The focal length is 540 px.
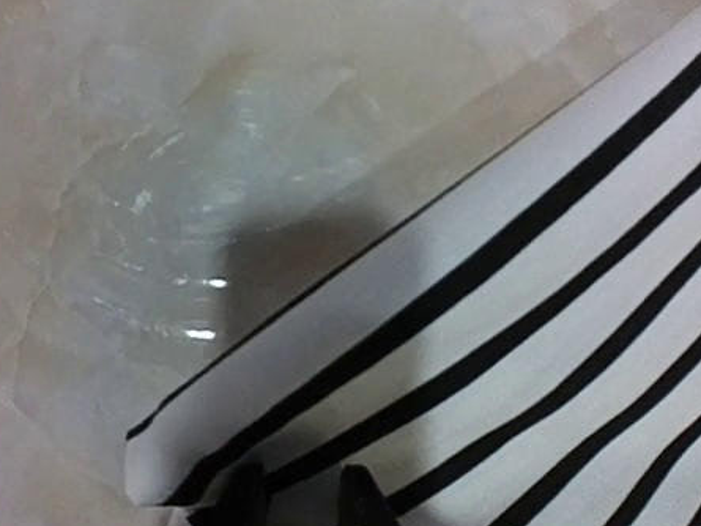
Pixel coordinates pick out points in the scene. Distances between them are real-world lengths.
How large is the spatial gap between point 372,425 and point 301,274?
0.033 meters

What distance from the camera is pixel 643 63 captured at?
11.6cm

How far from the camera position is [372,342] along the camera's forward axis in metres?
0.097

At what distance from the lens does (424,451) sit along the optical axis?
99 mm

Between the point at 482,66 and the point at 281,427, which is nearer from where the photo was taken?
the point at 281,427

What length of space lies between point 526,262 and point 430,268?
20 millimetres

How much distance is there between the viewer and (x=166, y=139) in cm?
10.4

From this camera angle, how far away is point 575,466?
0.105m

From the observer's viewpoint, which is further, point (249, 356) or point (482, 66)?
point (482, 66)

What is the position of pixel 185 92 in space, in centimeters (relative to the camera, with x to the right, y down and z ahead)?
(-3.5, -3.6, 10.5)

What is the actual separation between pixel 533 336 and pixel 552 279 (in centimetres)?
1.2

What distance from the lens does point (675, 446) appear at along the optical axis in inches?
4.38

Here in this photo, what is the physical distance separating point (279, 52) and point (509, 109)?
2.10 inches

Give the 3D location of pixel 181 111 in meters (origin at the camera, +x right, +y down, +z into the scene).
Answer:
(-0.035, -0.032, 0.105)

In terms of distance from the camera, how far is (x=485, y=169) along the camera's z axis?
0.356 ft

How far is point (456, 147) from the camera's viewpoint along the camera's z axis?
0.373 feet

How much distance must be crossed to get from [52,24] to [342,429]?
107mm

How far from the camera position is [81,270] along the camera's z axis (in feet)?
0.334

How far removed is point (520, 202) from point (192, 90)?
0.071 meters

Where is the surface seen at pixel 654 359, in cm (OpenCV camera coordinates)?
(7.0, 2.3, 10.9)
